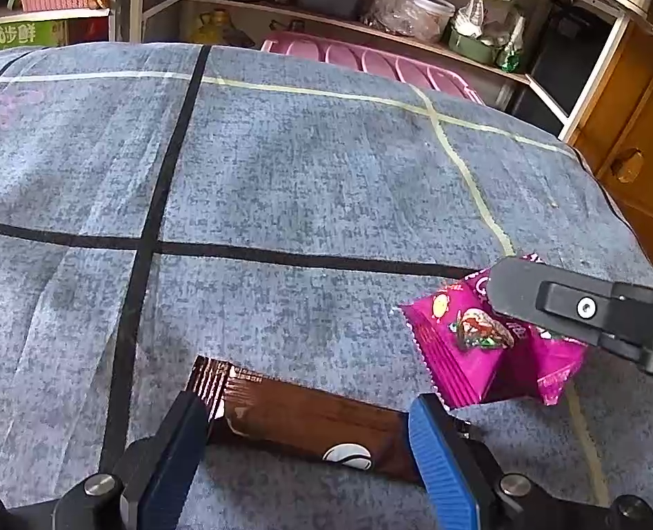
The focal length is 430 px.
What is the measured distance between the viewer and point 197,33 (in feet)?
3.417

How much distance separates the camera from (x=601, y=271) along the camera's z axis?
217 mm

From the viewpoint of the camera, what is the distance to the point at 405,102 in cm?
29.7

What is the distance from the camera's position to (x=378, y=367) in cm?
14.2

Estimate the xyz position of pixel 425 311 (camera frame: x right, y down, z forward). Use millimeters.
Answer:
(35, 16, 145)

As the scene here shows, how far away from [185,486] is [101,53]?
313 millimetres

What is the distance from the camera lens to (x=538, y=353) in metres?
0.112

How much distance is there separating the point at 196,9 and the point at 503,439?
1.246m

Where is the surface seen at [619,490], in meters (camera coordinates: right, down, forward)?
(0.120, 0.088, 0.123)

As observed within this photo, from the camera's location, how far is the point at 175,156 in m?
0.197

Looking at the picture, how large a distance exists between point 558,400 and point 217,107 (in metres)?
0.238

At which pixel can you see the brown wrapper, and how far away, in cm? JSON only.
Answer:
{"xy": [307, 422], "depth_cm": 11.3}

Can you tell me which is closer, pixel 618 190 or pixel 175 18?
pixel 175 18

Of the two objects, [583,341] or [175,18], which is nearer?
[583,341]

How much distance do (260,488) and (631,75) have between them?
1.258 meters

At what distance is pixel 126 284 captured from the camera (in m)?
0.140

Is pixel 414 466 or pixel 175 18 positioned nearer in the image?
pixel 414 466

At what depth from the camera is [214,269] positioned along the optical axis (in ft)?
0.509
